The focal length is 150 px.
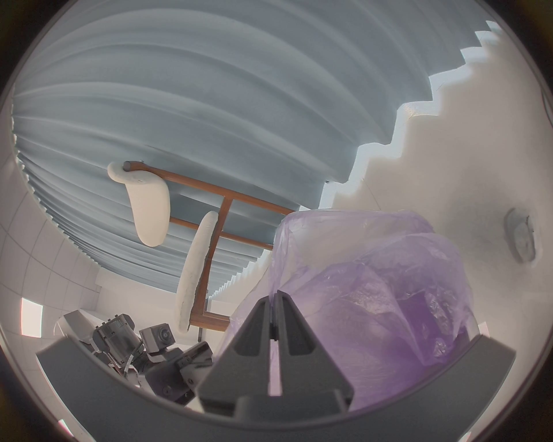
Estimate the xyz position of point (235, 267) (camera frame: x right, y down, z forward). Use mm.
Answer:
(-351, 396, 1240)

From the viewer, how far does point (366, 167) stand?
1.635 feet

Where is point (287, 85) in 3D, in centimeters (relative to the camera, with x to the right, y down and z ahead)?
(3.1, -38.4, 33.2)

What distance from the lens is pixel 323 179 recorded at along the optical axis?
2.030 feet

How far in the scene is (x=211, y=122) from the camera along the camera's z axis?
40.1 cm

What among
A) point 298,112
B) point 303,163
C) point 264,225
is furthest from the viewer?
point 264,225

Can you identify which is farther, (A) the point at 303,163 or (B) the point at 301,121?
(A) the point at 303,163

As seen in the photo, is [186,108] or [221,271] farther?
[221,271]

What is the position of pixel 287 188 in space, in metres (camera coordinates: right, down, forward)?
(0.042, -0.128, 0.573)

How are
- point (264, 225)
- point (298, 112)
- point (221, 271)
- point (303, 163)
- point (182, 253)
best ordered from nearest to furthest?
point (298, 112)
point (303, 163)
point (264, 225)
point (182, 253)
point (221, 271)

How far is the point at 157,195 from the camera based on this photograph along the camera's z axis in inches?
17.46

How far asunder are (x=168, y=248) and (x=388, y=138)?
140.8cm

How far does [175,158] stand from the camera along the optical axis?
457mm

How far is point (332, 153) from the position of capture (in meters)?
0.462

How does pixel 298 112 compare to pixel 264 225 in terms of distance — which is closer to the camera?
pixel 298 112

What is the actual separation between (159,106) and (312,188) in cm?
65.3

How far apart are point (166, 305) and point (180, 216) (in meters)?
3.493

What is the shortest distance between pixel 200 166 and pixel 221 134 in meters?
0.135

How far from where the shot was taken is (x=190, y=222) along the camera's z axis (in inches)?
26.65

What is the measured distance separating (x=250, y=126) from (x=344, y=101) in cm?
26.5

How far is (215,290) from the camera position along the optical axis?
2.180m

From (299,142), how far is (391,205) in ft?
1.078

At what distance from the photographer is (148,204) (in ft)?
1.477
